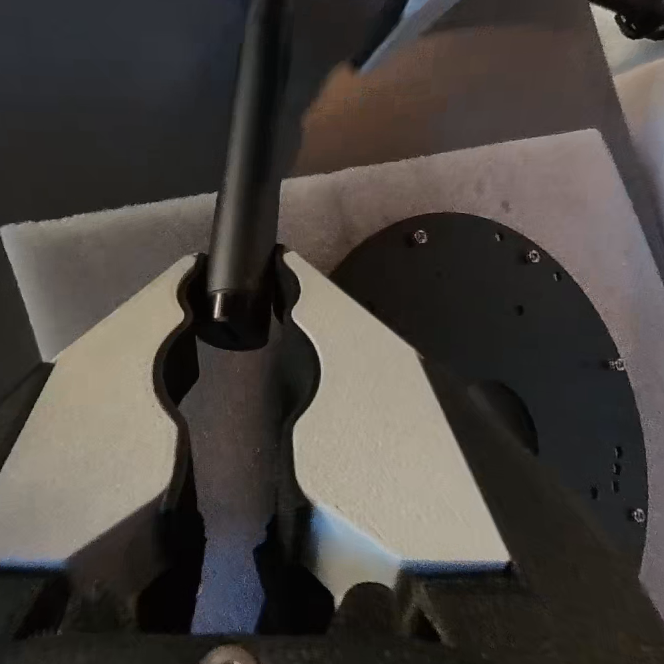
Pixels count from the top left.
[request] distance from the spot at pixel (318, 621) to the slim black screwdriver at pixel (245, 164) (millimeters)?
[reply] Roughly 121 millimeters.
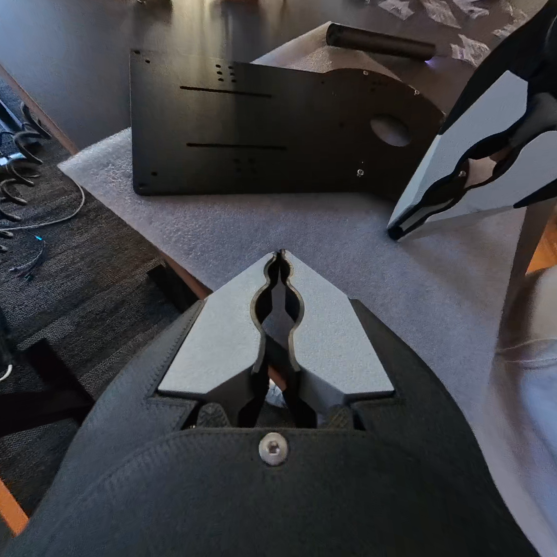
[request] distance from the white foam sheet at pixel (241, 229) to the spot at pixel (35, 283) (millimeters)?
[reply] Roughly 1313 millimeters.
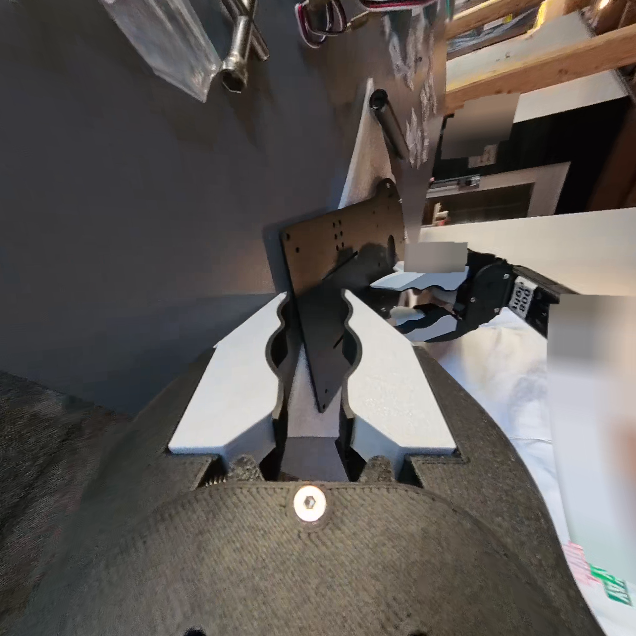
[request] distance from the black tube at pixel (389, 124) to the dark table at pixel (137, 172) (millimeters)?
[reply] Roughly 276 millimeters.
